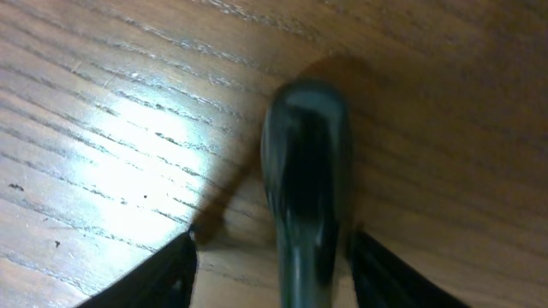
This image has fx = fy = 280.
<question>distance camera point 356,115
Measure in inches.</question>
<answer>~3.1 in</answer>
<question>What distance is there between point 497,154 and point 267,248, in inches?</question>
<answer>~3.1 in</answer>
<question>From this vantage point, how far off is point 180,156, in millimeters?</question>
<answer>~89 mm</answer>
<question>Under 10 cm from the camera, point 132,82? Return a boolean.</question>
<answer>True</answer>
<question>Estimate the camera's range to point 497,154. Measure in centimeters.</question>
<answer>~8.1 cm</answer>
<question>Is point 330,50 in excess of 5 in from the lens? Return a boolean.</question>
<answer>False</answer>
